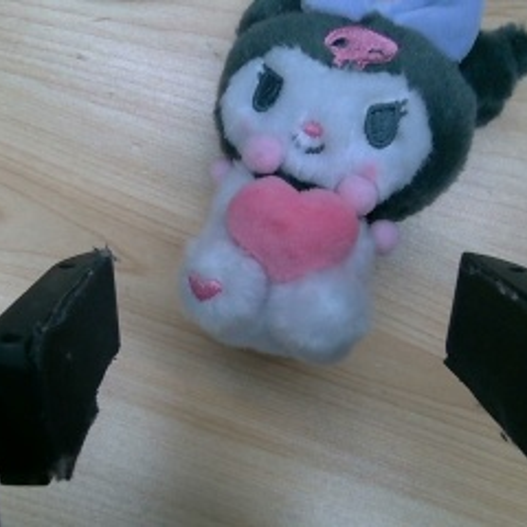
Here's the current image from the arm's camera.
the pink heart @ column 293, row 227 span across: 3 cm
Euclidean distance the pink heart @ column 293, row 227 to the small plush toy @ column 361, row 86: 4 cm
